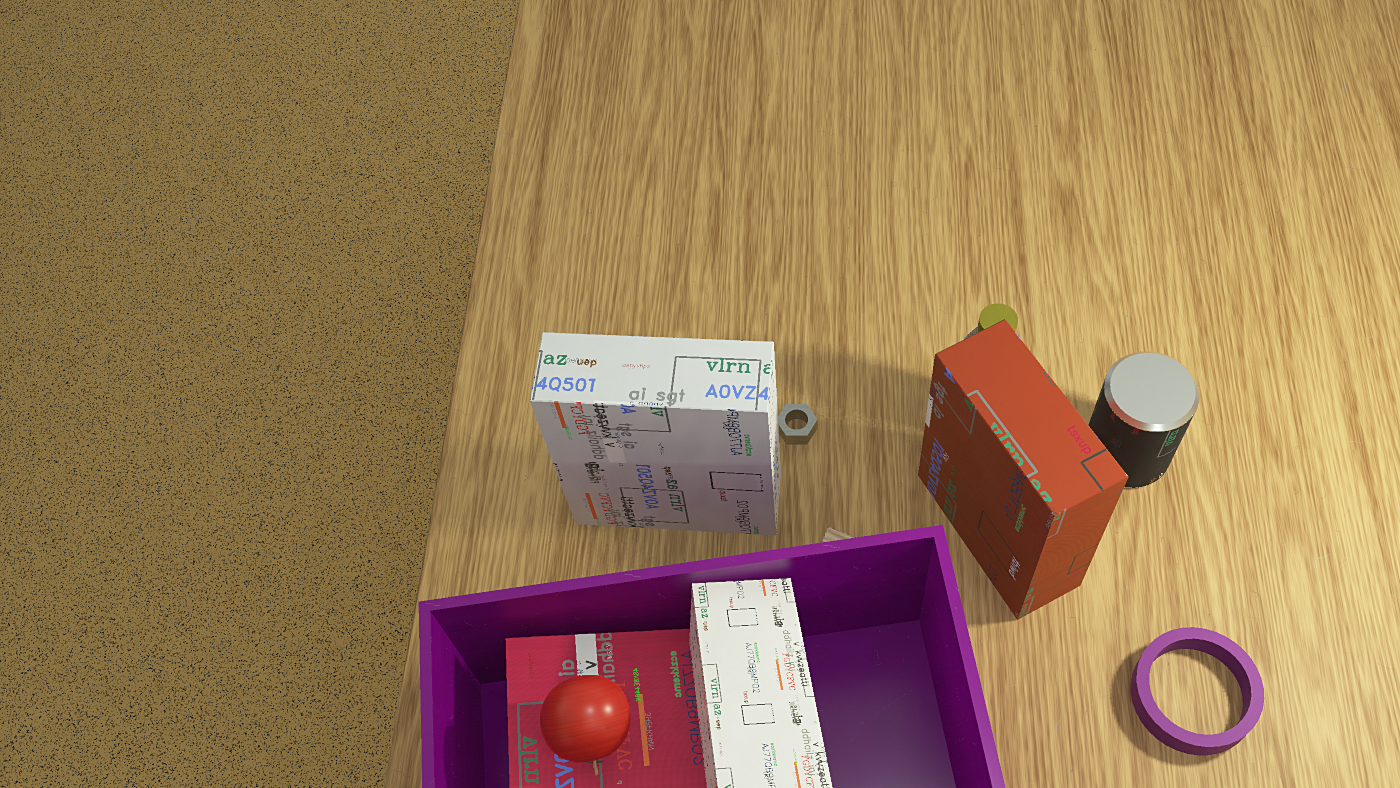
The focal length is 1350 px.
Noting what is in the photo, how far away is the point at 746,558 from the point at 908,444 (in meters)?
0.281

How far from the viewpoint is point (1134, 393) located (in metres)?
1.076

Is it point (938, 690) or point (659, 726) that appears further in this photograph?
point (938, 690)

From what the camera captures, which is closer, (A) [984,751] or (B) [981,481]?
(A) [984,751]

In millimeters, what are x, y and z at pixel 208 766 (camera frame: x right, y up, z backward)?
(-749, -567, -2057)

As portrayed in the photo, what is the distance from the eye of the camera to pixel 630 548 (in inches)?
45.76

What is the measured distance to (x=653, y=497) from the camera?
3.655 ft

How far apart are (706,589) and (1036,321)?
459 mm

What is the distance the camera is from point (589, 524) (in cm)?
117.5

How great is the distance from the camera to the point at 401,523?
7.345ft

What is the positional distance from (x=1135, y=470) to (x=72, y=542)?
1.831 metres

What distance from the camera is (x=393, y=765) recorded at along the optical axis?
1.083 m

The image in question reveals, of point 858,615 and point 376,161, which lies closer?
point 858,615

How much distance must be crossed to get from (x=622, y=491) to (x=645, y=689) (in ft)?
0.600

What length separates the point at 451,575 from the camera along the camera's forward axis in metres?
1.162

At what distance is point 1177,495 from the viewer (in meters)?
1.148

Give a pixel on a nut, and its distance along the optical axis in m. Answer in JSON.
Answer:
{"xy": [797, 414], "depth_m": 1.206}

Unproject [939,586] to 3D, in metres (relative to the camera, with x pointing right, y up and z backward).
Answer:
(0.172, -0.139, -0.972)
